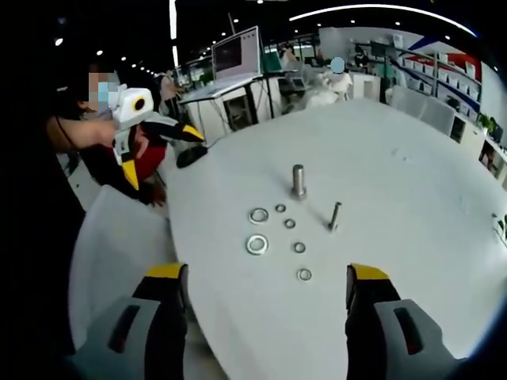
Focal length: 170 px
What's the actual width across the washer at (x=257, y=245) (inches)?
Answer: I'd say 1.3 in.
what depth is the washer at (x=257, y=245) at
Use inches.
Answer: Depth: 10.0 in.
